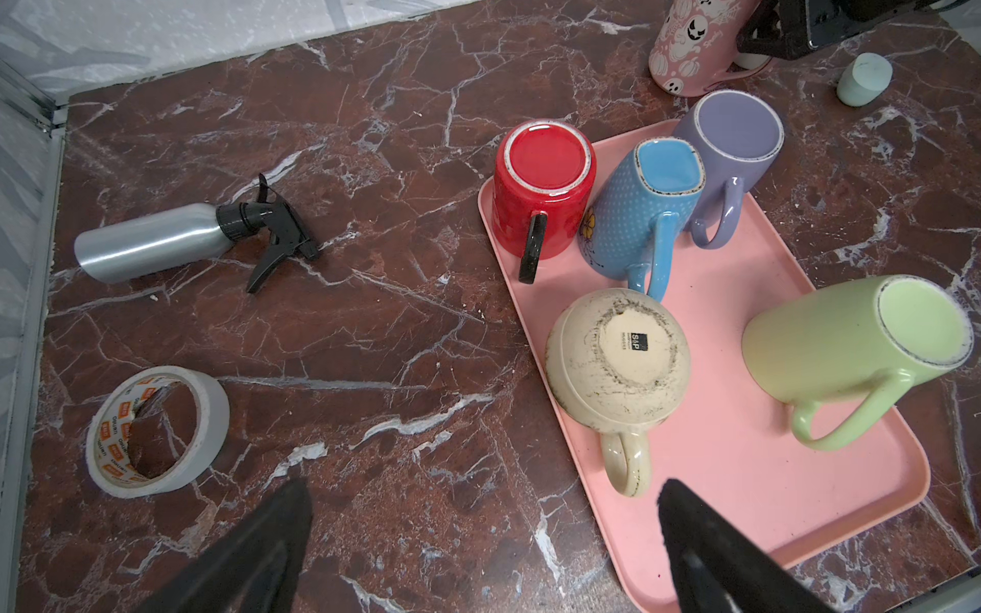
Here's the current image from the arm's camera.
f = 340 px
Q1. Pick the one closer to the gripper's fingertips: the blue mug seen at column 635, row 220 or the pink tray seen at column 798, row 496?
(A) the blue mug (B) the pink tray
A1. A

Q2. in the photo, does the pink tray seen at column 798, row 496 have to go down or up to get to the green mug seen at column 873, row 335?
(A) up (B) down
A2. A

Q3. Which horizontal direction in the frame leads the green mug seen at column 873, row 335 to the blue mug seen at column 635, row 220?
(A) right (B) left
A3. B

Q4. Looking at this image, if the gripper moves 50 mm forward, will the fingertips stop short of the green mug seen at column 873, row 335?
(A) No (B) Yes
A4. B

